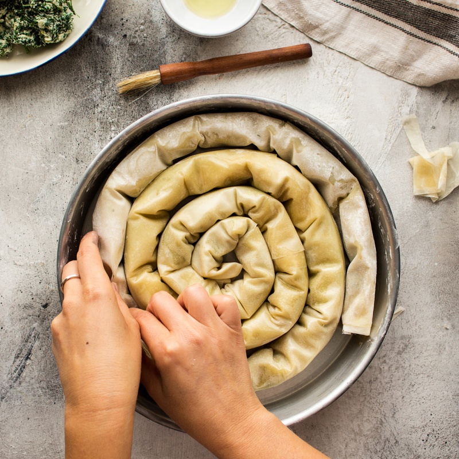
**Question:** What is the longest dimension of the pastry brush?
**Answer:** 188 millimeters

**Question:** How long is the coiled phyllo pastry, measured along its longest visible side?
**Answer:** 270 millimeters

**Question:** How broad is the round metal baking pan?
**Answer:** 310 millimeters

